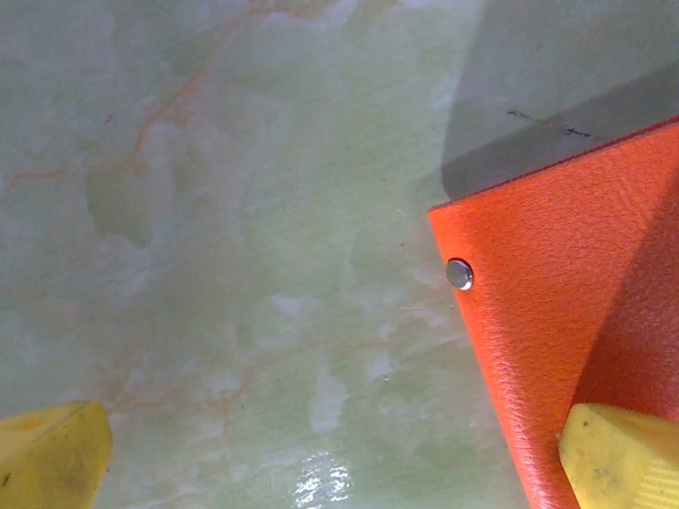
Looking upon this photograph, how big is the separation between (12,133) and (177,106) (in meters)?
0.039

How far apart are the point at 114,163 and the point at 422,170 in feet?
0.225

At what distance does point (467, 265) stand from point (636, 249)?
30mm

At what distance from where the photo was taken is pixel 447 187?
0.100m

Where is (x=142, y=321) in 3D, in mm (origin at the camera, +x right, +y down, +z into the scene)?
(-45, 15, 104)

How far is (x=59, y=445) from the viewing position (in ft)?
0.258

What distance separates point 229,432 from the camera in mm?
105

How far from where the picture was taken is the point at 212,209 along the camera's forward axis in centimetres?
10.2

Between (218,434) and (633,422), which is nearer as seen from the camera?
(633,422)

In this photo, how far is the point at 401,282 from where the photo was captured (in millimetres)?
102

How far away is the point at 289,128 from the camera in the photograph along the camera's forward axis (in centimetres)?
10.0

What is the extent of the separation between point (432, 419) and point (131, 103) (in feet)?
0.319

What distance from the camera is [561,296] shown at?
0.287 feet

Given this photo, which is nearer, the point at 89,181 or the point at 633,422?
the point at 633,422

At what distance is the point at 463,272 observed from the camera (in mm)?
91

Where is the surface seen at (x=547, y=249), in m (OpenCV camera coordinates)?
(0.039, -0.001, 0.087)

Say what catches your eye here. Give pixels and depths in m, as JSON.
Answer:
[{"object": "holder", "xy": [565, 313], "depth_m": 0.088}]
